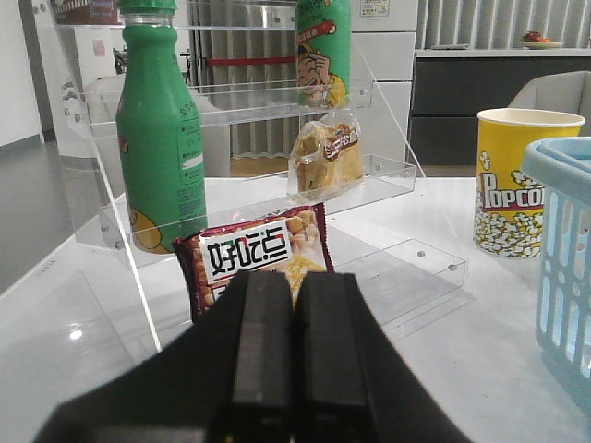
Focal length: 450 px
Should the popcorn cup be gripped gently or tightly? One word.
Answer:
Gently
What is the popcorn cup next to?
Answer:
The popcorn cup is next to a light blue plastic basket.
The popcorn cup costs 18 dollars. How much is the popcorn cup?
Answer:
18 dollars
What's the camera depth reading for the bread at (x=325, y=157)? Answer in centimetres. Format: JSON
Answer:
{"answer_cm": 46.6}
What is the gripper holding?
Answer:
The gripper doesn't appear to be holding anything.
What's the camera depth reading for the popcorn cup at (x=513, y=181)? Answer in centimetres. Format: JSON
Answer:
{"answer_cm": 55.0}
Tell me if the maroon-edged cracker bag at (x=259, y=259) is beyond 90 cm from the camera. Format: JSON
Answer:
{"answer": false}
